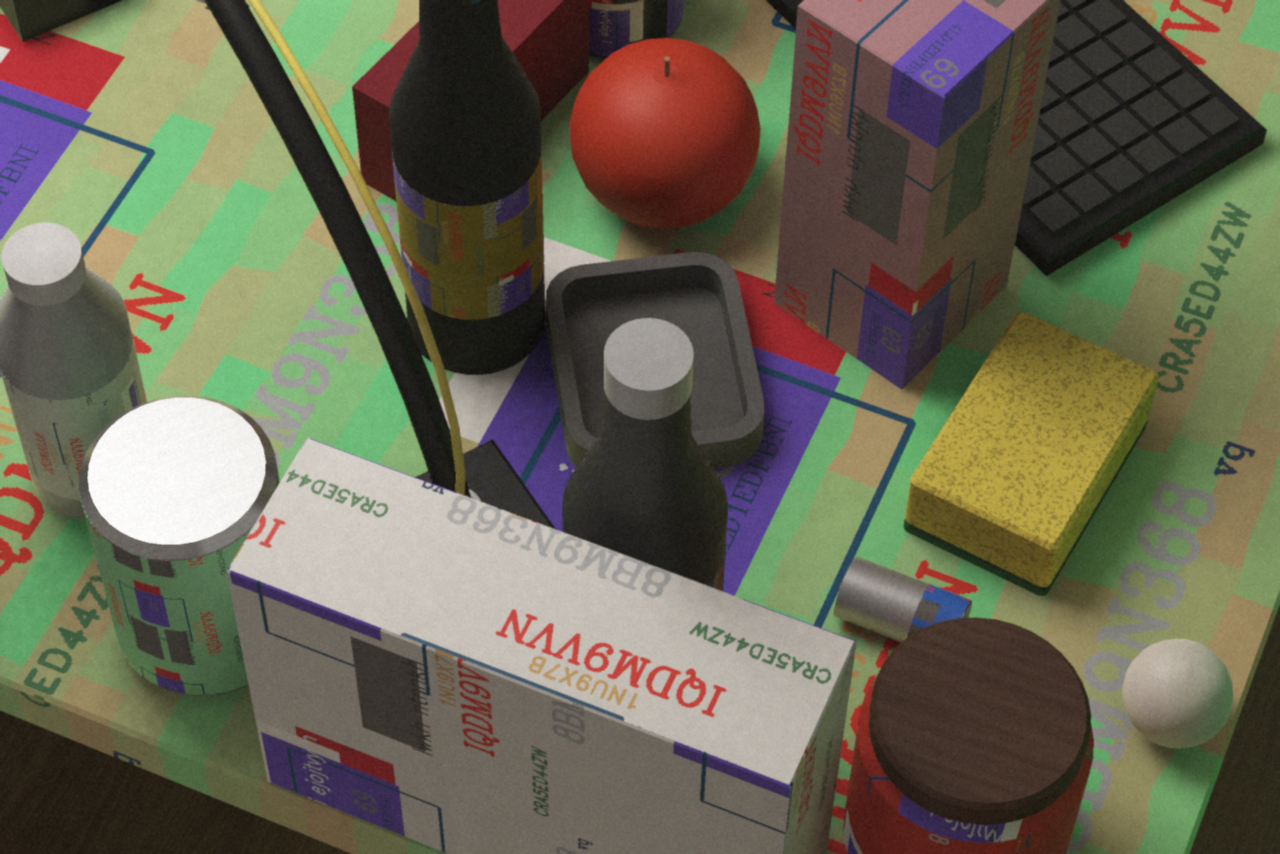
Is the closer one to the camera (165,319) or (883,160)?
(883,160)

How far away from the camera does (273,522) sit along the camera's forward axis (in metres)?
1.030

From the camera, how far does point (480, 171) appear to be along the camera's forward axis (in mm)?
1149

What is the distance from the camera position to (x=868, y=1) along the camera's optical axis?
112.9cm

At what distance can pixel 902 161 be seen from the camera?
1.147m

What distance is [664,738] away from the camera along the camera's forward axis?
38.73 inches

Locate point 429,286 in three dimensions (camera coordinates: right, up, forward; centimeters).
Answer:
(-8.7, 5.8, 121.7)

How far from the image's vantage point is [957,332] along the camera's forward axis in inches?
50.11

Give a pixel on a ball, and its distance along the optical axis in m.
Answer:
(1178, 693), 1.129 m

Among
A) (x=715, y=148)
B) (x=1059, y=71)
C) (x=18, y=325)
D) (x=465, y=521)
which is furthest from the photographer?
(x=1059, y=71)

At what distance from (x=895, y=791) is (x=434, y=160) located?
306 mm

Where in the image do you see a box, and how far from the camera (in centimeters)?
[524, 679], 99.6 centimeters

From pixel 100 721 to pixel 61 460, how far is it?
0.106 m

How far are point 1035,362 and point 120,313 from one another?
37.5 cm

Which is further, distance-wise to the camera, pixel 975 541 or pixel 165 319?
pixel 165 319

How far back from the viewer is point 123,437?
3.631 feet

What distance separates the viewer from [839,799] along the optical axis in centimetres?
114.6

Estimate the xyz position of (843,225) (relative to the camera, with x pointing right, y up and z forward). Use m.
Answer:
(0.084, 0.083, 1.206)

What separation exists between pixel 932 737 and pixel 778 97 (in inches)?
15.90
